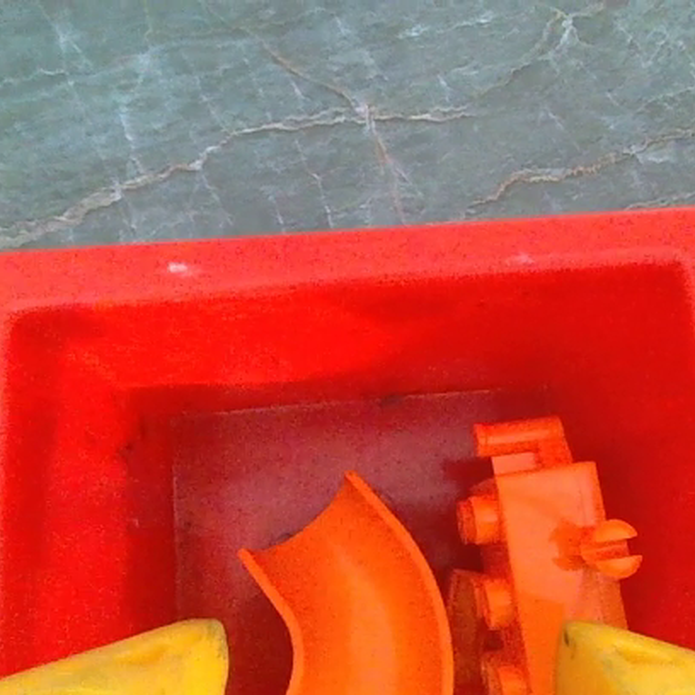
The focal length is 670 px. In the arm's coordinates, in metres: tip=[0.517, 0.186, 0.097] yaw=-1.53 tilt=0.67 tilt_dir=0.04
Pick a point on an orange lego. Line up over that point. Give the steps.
Orange lego: pixel (557, 561)
Where the gripper would land: (395, 623)
Error right in the picture ≈ 0.030 m
Error up in the picture ≈ 0.012 m
Picture right, in the arm's axes = (cos(yaw), sin(yaw)) = (cos(-1.53), sin(-1.53)) = (0.041, -0.999)
Picture up, in the arm's axes = (-sin(yaw), cos(yaw)) = (0.999, 0.041)
Move = error right · picture right + error up · picture up = 0.030 · (0.041, -0.999) + 0.012 · (0.999, 0.041) = (0.013, -0.029) m
Goal = tip + move = (0.517, 0.186) + (0.013, -0.029) = (0.530, 0.157) m
Distance to move = √(0.013² + (-0.029)²) = 0.032 m
Lined up before the move (within 0.02 m)? 0.032 ≥ 0.02, so no
